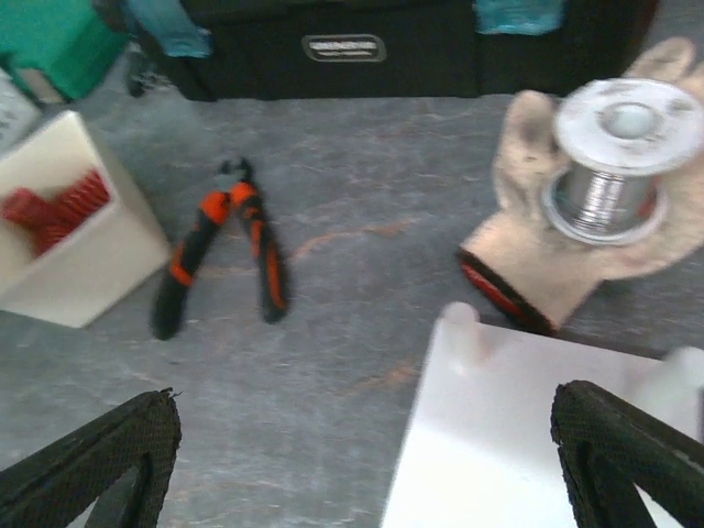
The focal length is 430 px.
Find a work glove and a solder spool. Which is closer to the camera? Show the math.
Work glove: at (531, 270), depth ≈ 23.2 cm
Solder spool: at (627, 131), depth ≈ 19.9 cm
Compare the depths: 19.9 < 23.2
Closer to the camera: solder spool
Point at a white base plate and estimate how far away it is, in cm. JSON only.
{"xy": [477, 462], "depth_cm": 19.6}
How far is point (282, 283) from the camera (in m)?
0.289
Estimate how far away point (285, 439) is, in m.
0.242
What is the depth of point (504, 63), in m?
0.282
